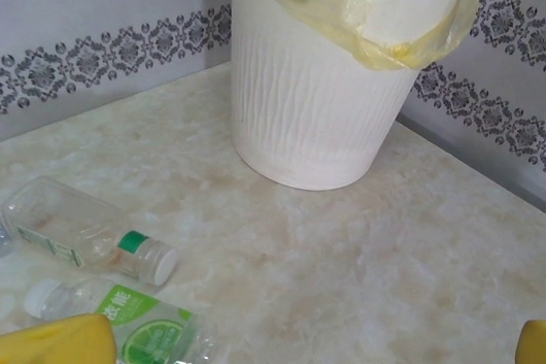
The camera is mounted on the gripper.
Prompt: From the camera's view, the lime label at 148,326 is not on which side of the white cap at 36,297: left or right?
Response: Left

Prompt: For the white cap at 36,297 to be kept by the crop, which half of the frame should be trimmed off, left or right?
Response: Right

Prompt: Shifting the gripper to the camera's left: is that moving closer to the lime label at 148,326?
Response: Yes

